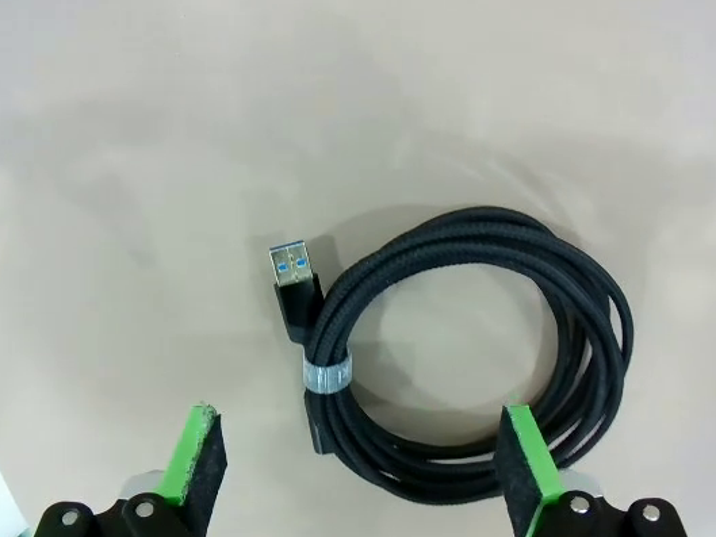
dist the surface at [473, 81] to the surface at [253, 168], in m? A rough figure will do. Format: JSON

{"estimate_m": 0.08}

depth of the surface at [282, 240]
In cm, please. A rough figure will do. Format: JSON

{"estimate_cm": 17}

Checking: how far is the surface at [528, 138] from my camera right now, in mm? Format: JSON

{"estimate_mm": 153}

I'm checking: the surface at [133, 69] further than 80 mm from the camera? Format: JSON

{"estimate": true}

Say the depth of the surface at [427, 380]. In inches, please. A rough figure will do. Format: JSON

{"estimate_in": 7}

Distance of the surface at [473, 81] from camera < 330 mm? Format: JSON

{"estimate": true}

